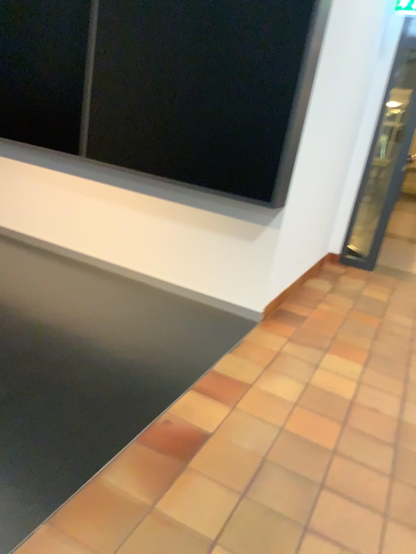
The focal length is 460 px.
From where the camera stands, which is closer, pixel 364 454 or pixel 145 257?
pixel 364 454

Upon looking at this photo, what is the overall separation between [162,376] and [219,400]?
0.34 meters

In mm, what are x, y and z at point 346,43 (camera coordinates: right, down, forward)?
(1081, -1767, 3572)

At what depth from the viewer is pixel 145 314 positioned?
325 centimetres

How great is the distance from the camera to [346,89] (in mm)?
3998

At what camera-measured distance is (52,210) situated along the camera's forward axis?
3936mm

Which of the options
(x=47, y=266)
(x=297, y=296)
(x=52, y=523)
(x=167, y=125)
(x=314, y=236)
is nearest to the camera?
(x=52, y=523)

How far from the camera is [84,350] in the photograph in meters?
2.61

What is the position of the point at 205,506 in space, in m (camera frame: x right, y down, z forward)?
(-0.01, 0.86, 1.68)

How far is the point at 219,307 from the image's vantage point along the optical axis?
11.3 feet

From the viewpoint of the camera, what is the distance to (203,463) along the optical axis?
1.90m

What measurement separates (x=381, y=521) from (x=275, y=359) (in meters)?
1.24

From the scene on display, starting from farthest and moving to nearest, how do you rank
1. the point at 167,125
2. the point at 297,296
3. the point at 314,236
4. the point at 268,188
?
1. the point at 314,236
2. the point at 297,296
3. the point at 167,125
4. the point at 268,188

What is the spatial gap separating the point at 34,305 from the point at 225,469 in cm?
181

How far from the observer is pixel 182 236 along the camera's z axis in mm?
3418

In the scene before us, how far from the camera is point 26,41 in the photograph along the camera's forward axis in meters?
3.40

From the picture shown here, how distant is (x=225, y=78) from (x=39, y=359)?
196cm

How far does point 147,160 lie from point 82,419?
181 centimetres

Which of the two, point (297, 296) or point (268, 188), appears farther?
point (297, 296)

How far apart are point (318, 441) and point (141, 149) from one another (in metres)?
2.15

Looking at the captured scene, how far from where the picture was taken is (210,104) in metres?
2.87

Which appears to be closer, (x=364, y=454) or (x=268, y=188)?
(x=364, y=454)

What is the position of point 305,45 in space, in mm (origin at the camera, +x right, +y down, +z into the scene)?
(586, -1348, 2750)
